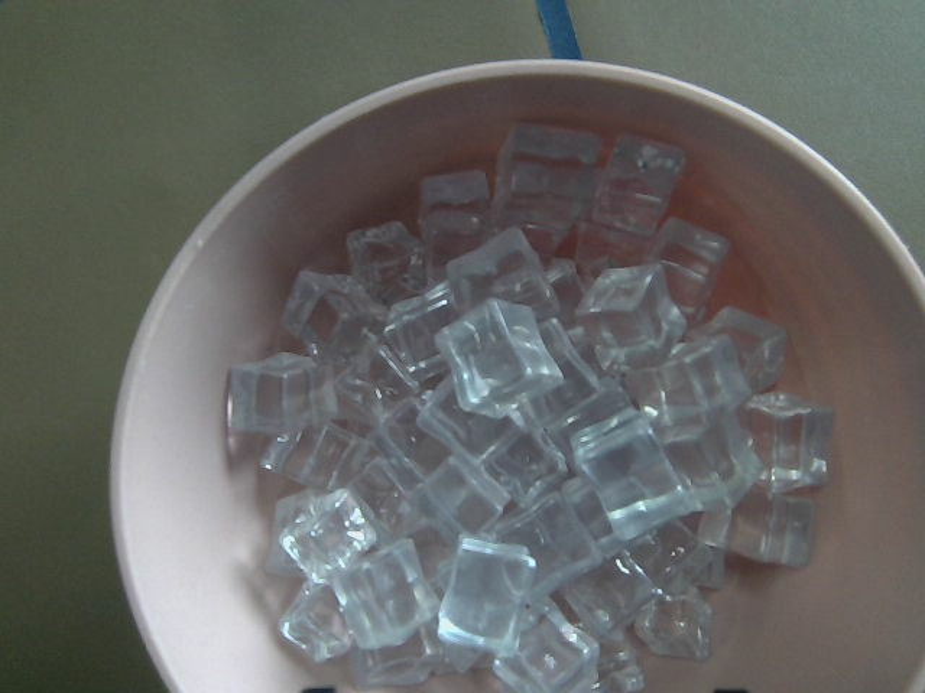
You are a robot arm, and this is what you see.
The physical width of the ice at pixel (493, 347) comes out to 2.6 cm.
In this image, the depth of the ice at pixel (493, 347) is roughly 17.1 cm.
